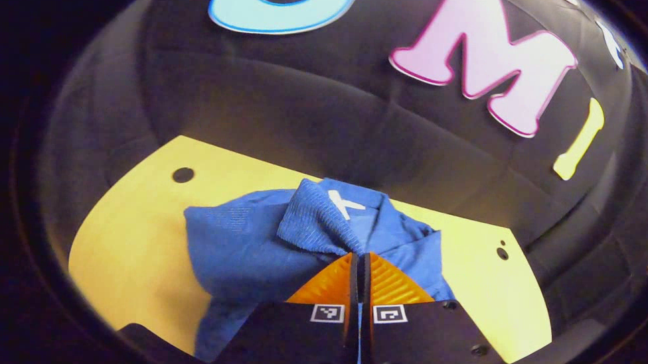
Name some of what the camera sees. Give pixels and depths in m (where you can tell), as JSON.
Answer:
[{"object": "small white tag", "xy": [346, 203], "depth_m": 0.460}, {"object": "blue garment", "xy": [253, 255], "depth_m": 0.276}, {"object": "yellow table", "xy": [127, 248]}]

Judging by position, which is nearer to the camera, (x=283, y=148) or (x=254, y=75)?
(x=254, y=75)

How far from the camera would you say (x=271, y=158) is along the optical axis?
0.510 meters

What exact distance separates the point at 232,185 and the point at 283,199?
12.7 centimetres

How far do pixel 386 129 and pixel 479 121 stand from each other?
192 mm

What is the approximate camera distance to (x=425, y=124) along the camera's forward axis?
358 millimetres

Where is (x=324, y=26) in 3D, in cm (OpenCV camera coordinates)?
(-1.3, -29.6, 26.5)

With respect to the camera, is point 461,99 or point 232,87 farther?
point 232,87

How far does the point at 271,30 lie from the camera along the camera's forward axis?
277mm

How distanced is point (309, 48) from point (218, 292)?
1.482ft

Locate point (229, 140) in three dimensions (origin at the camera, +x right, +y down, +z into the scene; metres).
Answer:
(-0.245, -0.116, 0.497)

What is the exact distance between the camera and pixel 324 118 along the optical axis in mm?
400

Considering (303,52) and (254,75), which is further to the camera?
(254,75)

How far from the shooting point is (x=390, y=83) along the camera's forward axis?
1.055ft

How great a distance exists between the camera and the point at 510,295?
29.4 cm

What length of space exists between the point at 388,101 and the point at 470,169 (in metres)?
0.265

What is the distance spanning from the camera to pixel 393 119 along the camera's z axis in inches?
14.50

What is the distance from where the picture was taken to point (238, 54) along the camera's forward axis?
0.325m
